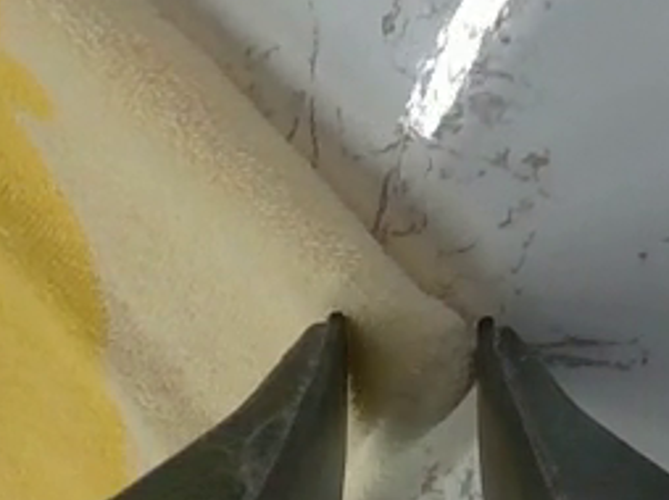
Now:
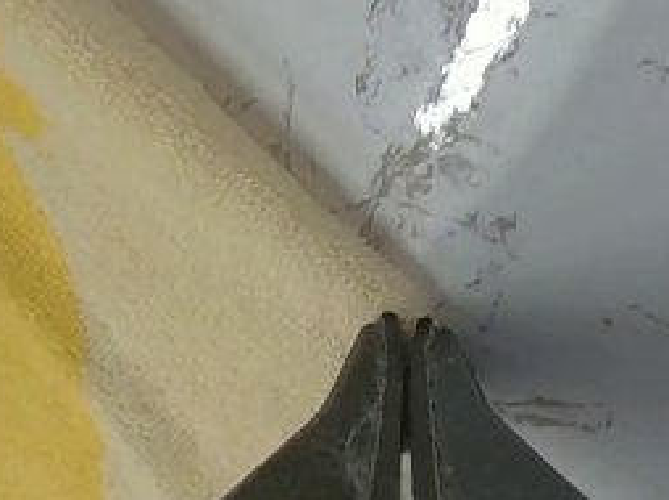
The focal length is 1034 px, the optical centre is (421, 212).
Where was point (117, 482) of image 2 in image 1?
[135, 449]
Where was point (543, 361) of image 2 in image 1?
[576, 301]
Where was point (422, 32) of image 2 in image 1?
out of view
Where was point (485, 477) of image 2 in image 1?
on the gripper
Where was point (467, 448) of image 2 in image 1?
on the gripper
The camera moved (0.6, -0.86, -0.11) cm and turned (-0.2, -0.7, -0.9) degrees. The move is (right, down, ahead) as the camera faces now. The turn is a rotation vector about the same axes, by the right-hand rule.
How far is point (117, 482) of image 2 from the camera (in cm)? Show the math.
Match in image 1: (135, 449)
Lens distortion: small
Corrected for the turn = (135, 449) rotated by (0.2, 0.7, 0.9) degrees = (145, 440)
Shift in y = 440 − 482 = -42 px
Pixels from centre = 440 − 212 = 228 px
Depth = (focal length × move down − pixels from centre × move ahead) / shift = (1034 × (-0.86) − 228 × (-0.11)) / (-42) = (-889.24 − (-25.08)) / (-42) = -864.16 / (-42) = 20.6 cm
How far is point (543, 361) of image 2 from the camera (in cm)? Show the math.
Match in image 1: (576, 301)
Lens distortion: small
Corrected for the turn = (576, 301) rotated by (0.2, 0.7, 0.9) degrees = (587, 300)
Shift in y = 300 − 361 = -61 px
Pixels from centre = 300 − 212 = 88 px
Depth = (focal length × move down − pixels from centre × move ahead) / shift = (1034 × (-0.86) − 88 × (-0.11)) / (-61) = (-889.24 − (-9.68)) / (-61) = -879.56 / (-61) = 14.4 cm
